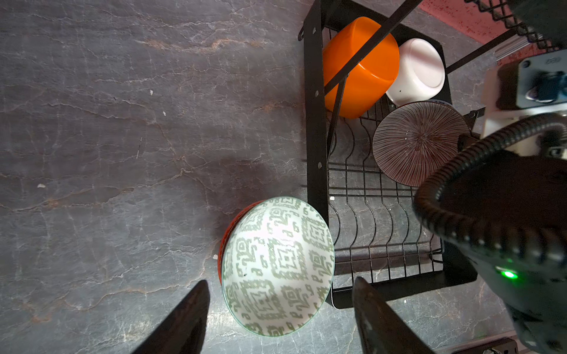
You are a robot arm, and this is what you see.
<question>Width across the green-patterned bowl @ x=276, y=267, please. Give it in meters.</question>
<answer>0.118 meters</answer>
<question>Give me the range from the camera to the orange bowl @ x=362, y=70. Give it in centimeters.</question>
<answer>24.7 centimeters</answer>
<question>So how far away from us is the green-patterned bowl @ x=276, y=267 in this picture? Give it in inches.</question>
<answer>8.5 inches</answer>
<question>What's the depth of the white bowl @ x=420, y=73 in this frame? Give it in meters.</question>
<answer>0.332 meters</answer>
